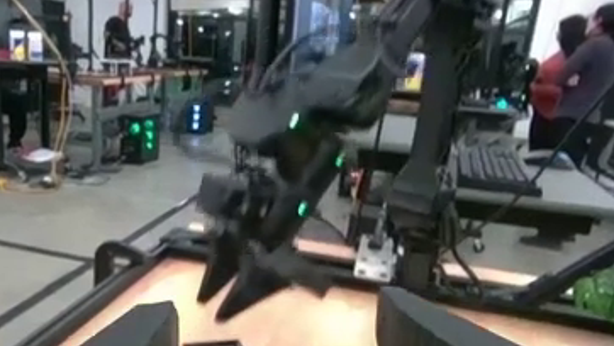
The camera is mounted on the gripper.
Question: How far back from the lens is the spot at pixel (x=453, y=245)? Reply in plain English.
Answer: Depth: 77 cm.

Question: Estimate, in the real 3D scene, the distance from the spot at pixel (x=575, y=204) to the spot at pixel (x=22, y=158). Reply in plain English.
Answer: It comes to 411 cm.

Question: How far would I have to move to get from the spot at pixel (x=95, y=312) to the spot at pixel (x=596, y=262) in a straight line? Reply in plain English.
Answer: Estimated: 61 cm.

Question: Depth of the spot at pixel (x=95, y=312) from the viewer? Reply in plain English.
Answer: Its depth is about 61 cm.

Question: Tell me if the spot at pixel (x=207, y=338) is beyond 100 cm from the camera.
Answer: no

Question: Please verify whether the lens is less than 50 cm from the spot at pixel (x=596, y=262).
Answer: no

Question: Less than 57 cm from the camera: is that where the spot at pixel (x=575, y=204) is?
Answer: no

